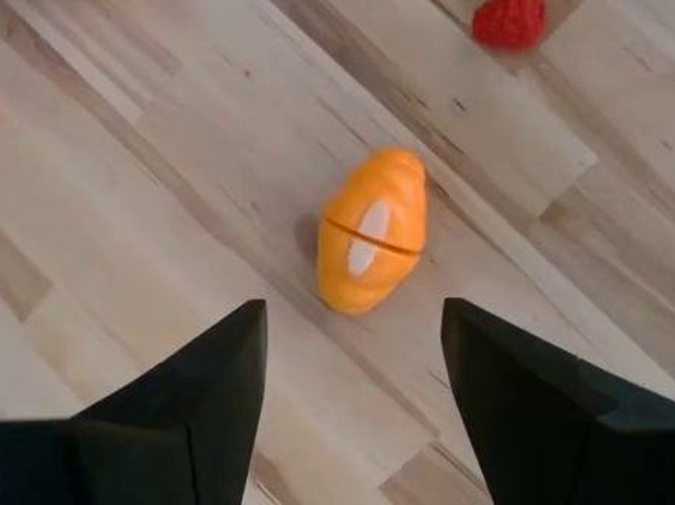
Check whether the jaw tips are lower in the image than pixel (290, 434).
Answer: No
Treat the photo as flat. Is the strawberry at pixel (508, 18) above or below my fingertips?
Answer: Above
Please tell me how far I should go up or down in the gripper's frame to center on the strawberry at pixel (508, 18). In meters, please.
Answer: 0.068 m up
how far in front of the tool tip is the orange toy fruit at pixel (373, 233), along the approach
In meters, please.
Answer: 0.081 m
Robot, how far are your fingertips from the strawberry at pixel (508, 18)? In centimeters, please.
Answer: 14.0 cm
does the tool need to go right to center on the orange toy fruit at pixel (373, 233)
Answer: Yes
